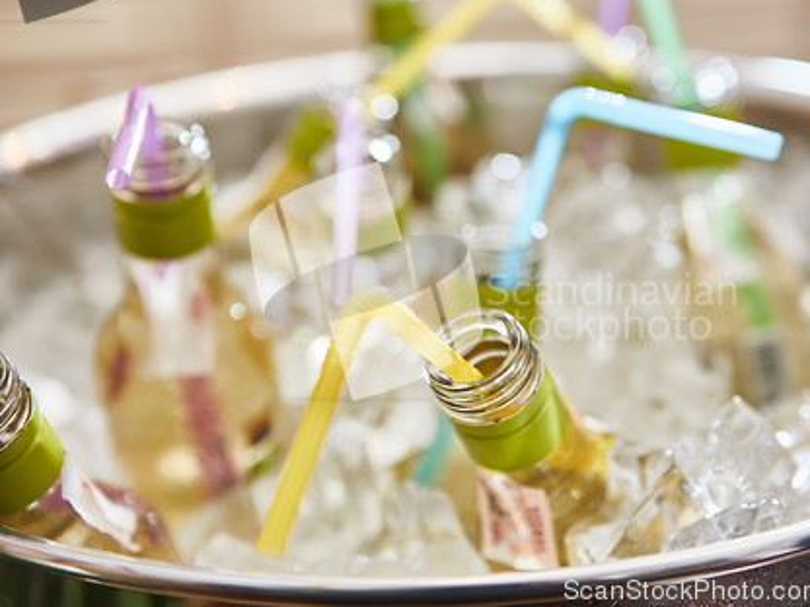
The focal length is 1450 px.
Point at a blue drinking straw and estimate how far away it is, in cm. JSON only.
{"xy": [620, 119], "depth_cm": 42.2}
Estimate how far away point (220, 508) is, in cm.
49.1
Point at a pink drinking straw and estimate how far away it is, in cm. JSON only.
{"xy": [347, 197], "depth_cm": 43.3}
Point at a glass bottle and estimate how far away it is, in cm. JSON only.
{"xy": [182, 341], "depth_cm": 50.4}
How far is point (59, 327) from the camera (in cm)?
57.3
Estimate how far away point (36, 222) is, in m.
0.597
